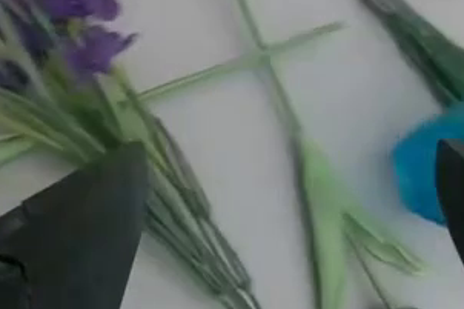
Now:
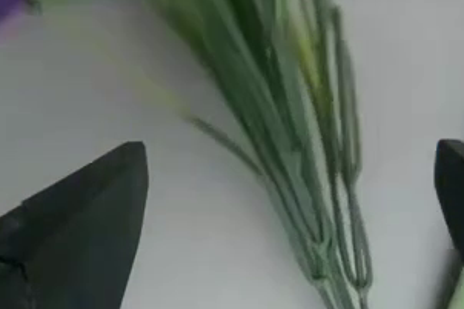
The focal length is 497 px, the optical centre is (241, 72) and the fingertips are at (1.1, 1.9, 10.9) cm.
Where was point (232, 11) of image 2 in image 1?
[98, 141]
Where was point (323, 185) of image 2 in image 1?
[192, 225]
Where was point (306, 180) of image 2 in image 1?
[179, 225]
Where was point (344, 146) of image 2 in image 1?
[194, 195]
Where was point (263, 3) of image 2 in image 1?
[116, 132]
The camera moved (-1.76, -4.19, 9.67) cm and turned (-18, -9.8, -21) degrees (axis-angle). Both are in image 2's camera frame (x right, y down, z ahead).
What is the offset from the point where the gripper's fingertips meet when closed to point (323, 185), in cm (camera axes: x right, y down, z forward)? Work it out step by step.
Same point in image 1: (192, 225)
Lens distortion: small
Corrected for the turn = (192, 225) rotated by (18, 9.8, 21) degrees = (255, 56)
Disparity in y = 56 - 185 = -129 px
Pixels from centre = 56 - 72 = -16 px
Depth = (focal length × move down - pixels from centre × move ahead) / disparity = (497 × (-4.19) - (-16) × 9.67) / (-129) = (-2082.43 - (-154.72)) / (-129) = -1927.71 / (-129) = 14.9 cm
Right of the camera = (x - centre x) × depth / focal length = (323 - 241) × 14.9 / 497 = 2.5 cm
Down from the camera = (y - centre y) × depth / focal length = (185 - 72) × 14.9 / 497 = 3.4 cm
From the fingertips = (right, down, depth) - fingertips = (2.5, 3.4, 14.9) - (1.1, 1.9, 10.9) = (1.4, 1.5, 4.0) cm
If I closed now, would that point be between the fingertips? no
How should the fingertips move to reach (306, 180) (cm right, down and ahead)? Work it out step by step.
Same point in image 1: (179, 225)
Lens distortion: small
Corrected for the turn = (179, 225) rotated by (18, 9.8, 21) degrees = (244, 51)
Disparity in y = 51 - 180 = -129 px
Pixels from centre = 51 - 72 = -21 px
Depth = (focal length × move down - pixels from centre × move ahead) / disparity = (497 × (-4.19) - (-21) × 9.67) / (-129) = (-2082.43 - (-203.07)) / (-129) = -1879.36 / (-129) = 14.6 cm
Right of the camera = (x - centre x) × depth / focal length = (306 - 241) × 14.6 / 497 = 1.9 cm
Down from the camera = (y - centre y) × depth / focal length = (180 - 72) × 14.6 / 497 = 3.2 cm
From the fingertips = (right, down, depth) - fingertips = (1.9, 3.2, 14.6) - (1.1, 1.9, 10.9) = (0.8, 1.3, 3.7) cm
If I closed now, would that point be between the fingertips? no
